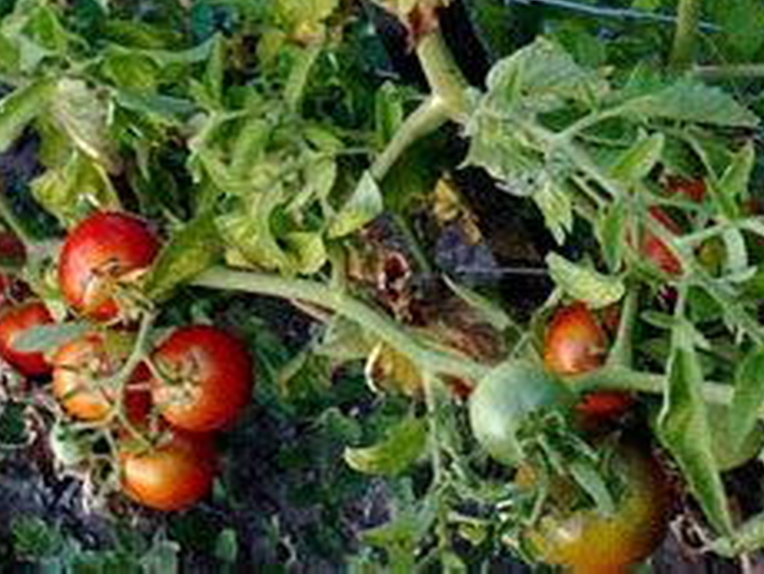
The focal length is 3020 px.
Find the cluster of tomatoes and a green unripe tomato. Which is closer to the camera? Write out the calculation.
Cluster of tomatoes: at (114, 356), depth ≈ 174.3 cm
Green unripe tomato: at (516, 406), depth ≈ 144.7 cm
Depths: 144.7 < 174.3
Closer to the camera: green unripe tomato
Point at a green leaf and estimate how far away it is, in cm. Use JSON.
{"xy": [692, 426], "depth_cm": 139.3}
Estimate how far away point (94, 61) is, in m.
1.601
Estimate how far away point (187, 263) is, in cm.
169.9
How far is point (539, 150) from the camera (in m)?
1.466
